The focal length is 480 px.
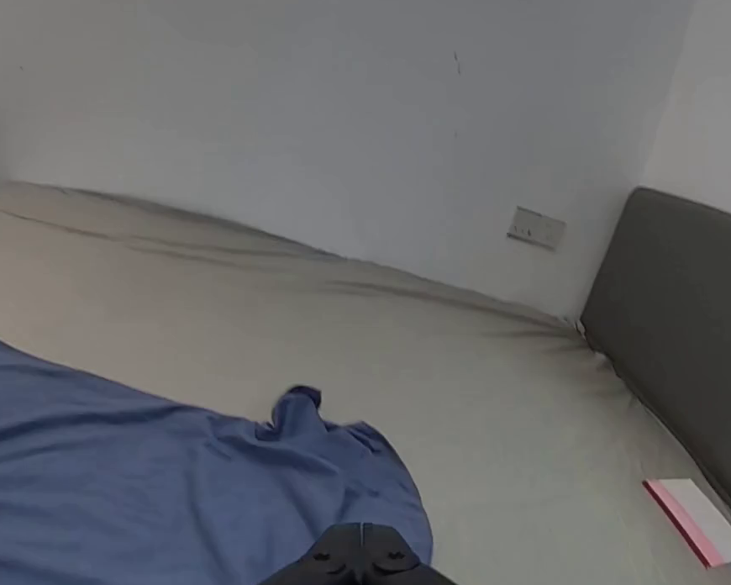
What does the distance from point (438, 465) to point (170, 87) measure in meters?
1.255

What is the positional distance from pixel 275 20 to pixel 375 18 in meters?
0.280

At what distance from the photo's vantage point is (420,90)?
50.30 inches

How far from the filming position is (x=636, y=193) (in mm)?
1292

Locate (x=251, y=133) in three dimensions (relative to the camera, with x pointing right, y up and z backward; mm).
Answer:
(-327, 463, -1311)

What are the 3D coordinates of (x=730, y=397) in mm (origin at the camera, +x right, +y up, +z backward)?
(735, -198, -758)

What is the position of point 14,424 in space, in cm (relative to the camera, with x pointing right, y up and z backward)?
(-41.0, -14.6, -44.3)

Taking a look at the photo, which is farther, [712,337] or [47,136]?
[47,136]

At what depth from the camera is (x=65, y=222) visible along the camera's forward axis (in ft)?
3.509

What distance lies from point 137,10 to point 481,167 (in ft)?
3.742

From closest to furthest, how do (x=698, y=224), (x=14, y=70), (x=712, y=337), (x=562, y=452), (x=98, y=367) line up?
1. (x=98, y=367)
2. (x=562, y=452)
3. (x=712, y=337)
4. (x=698, y=224)
5. (x=14, y=70)

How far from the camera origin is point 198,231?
4.126ft

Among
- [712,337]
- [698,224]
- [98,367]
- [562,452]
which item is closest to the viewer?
[98,367]

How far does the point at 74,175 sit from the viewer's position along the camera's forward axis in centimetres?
133.1

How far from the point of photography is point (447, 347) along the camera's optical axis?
101.6cm

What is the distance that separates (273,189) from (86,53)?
75.7 centimetres

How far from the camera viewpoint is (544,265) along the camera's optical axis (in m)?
1.449

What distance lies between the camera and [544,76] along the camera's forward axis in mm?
1258

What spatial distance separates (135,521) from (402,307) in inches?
33.49

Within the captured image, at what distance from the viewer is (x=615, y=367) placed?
1.189m

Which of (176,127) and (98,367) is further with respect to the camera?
(176,127)

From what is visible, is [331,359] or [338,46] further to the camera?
[338,46]

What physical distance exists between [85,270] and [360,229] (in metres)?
0.788
